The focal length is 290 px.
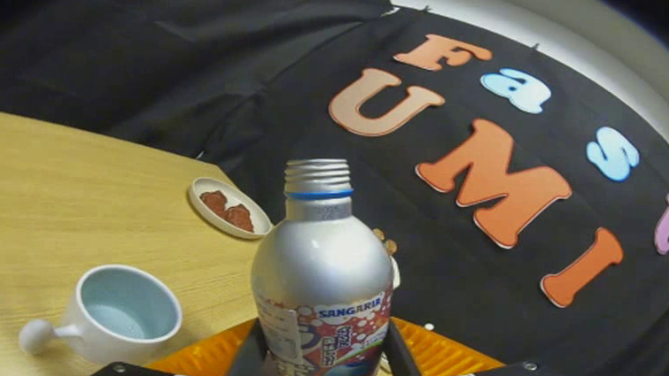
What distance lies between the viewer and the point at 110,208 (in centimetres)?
30.8

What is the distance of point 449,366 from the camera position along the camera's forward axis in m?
0.082

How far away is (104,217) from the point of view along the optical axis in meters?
0.284

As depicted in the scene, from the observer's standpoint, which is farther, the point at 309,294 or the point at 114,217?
the point at 114,217

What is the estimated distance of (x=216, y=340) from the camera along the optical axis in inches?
4.20

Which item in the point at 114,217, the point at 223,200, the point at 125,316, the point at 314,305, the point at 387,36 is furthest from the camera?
the point at 387,36

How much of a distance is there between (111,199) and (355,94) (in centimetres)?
74.0

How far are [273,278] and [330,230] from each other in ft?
0.100

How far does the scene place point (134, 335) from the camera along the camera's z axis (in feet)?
0.544

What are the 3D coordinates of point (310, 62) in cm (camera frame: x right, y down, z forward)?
(-7.3, -48.5, 88.3)

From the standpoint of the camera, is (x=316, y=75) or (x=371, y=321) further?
(x=316, y=75)

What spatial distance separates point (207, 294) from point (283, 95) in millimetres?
749

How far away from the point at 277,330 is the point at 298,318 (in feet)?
0.052

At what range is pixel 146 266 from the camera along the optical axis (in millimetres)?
285

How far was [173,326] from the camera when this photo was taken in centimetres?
15.7

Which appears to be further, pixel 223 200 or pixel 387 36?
pixel 387 36

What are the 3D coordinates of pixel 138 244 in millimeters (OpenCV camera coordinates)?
(-250, 75, 303)

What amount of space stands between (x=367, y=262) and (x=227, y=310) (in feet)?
1.032

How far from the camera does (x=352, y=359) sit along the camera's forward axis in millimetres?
106

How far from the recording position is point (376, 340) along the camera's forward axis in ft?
0.369

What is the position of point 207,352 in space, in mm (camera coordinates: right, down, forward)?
(-53, 78, 94)

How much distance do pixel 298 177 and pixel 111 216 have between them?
335mm

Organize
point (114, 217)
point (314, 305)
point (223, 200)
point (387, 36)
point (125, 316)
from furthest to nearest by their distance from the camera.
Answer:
point (387, 36) > point (223, 200) > point (114, 217) > point (125, 316) > point (314, 305)
